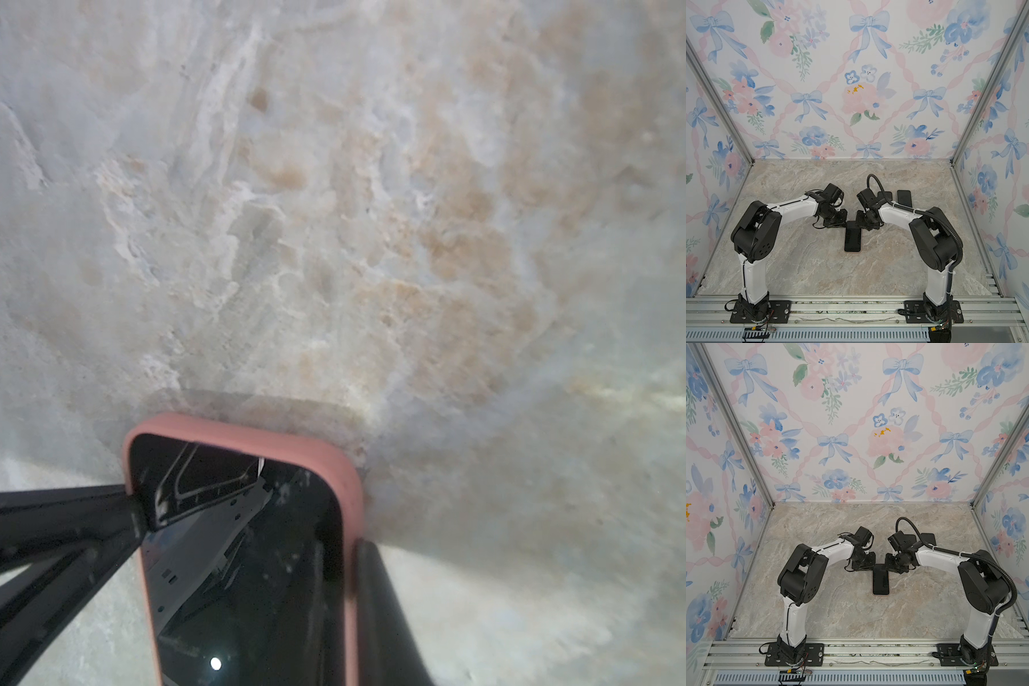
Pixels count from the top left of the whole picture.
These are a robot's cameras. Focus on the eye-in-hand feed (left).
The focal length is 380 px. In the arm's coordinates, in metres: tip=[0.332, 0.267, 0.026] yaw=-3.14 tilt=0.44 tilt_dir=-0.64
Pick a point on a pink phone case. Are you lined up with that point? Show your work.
Pink phone case: at (235, 430)
Going straight down, the gripper lands at: (336, 559)
Error right in the image ≈ -0.033 m
Error up in the image ≈ 0.024 m
Image right, in the arm's axes = (cos(yaw), sin(yaw)) = (cos(-3.14), sin(-3.14)) = (-1.000, -0.002)
Image up, in the arm's axes = (-sin(yaw), cos(yaw)) = (0.002, -1.000)
Move = error right * image right + error up * image up = -0.033 * (-1.000, -0.002) + 0.024 * (0.002, -1.000) = (0.033, -0.024) m
Goal = tip + move = (0.332, 0.267) + (0.033, -0.024) = (0.365, 0.243) m
Length of the move = sqrt(0.033^2 + (-0.024)^2) = 0.041 m
Lined up (within 0.02 m)? 0.041 >= 0.02, so no
